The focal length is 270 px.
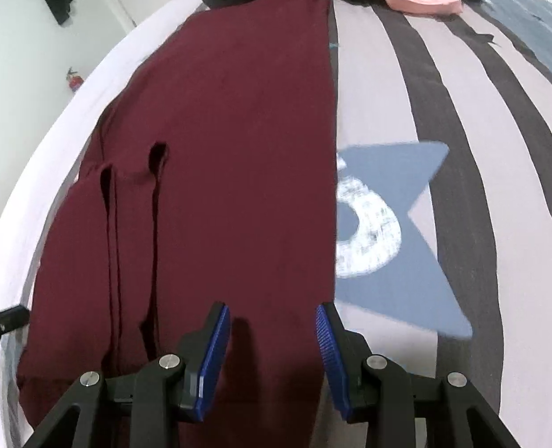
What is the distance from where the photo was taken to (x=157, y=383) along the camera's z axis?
0.062 meters

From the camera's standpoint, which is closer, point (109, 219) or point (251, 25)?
point (109, 219)

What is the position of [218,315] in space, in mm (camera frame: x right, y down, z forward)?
(-23, 35, 101)

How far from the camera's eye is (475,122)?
0.525 ft

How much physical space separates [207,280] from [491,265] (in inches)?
6.30

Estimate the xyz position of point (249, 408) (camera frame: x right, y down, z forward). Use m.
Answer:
(-0.013, 0.089, 0.111)

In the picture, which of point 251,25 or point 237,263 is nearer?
point 237,263

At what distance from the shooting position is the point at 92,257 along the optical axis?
0.170 meters

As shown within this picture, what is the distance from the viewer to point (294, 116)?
0.197 meters

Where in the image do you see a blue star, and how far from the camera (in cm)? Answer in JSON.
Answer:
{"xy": [386, 233], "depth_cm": 14.1}

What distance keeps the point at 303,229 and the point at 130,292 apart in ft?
0.377

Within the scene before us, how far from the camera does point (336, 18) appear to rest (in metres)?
0.298

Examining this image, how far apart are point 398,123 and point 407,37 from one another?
0.556 ft

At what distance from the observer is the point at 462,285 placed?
0.380ft

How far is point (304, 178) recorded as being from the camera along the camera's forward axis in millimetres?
167

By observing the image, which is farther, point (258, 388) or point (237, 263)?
point (237, 263)

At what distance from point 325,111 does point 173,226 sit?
0.448ft

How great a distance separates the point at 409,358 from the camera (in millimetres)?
108
